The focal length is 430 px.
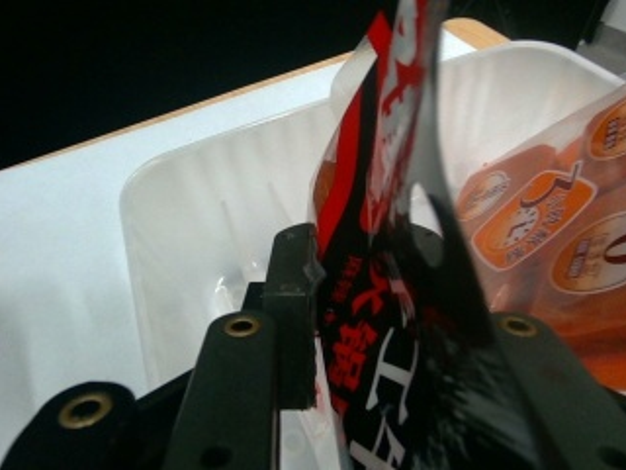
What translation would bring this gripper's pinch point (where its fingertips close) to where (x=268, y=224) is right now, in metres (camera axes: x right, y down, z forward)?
(-0.034, -0.015, 0.128)

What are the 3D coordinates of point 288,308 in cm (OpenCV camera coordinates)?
(-0.5, 1.4, 8.2)

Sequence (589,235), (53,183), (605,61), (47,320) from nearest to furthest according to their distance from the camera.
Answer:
(589,235) → (47,320) → (53,183) → (605,61)

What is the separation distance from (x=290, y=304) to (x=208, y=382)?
0.079 feet

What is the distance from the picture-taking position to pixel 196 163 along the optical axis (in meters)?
0.20

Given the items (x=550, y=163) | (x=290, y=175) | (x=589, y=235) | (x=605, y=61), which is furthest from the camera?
(x=605, y=61)

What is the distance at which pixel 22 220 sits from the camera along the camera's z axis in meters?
0.31

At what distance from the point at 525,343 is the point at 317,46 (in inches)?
46.15

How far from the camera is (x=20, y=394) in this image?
8.97 inches

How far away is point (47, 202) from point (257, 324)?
0.31 meters

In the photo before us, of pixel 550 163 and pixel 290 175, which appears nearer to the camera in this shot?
pixel 550 163

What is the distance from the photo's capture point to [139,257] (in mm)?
168

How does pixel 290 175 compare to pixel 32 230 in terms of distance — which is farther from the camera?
pixel 32 230

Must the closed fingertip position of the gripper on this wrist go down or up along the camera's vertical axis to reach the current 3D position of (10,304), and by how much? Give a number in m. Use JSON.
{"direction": "down", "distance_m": 0.035}

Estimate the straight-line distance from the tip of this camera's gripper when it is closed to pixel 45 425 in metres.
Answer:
0.07

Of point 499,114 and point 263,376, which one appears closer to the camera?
point 263,376

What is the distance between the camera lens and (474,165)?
278 mm

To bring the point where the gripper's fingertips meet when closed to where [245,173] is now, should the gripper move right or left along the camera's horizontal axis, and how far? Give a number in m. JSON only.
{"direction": "left", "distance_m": 0.044}

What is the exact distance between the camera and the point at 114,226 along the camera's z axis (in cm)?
29.8

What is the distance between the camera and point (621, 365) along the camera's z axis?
4.66 inches

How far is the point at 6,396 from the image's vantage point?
0.23 metres

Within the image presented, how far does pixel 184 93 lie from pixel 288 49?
0.29 m

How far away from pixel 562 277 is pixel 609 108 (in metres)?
0.09

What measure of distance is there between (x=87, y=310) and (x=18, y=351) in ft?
0.14

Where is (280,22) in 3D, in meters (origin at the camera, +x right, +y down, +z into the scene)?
(-0.076, -0.504, 1.005)

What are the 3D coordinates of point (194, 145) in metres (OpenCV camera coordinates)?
(-0.056, -0.042, 0.201)

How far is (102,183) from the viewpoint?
12.89 inches
